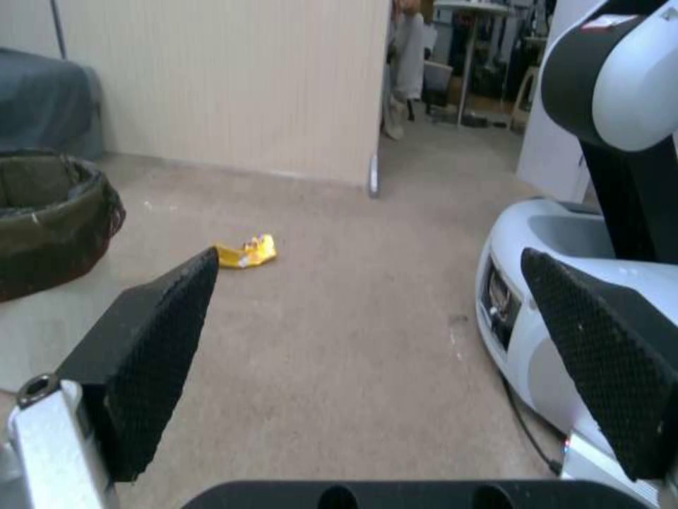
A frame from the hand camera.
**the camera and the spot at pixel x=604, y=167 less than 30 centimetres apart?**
no

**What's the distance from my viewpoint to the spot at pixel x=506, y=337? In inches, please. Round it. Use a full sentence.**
Relative to the camera, the spot at pixel x=506, y=337 sits at a depth of 27 inches.

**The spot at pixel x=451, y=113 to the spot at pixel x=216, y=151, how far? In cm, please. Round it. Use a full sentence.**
The 3D distance between the spot at pixel x=451, y=113 and the spot at pixel x=216, y=151 comes to 257 centimetres.

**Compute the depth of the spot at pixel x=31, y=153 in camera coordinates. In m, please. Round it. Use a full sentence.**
The spot at pixel x=31, y=153 has a depth from the camera of 0.64 metres.

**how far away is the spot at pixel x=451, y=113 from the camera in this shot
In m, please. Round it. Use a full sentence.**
Relative to the camera, the spot at pixel x=451, y=113 sits at a depth of 3.43 metres.

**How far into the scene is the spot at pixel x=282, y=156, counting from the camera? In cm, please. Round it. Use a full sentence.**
Along the camera's viewing axis, the spot at pixel x=282, y=156 is 162 centimetres out.

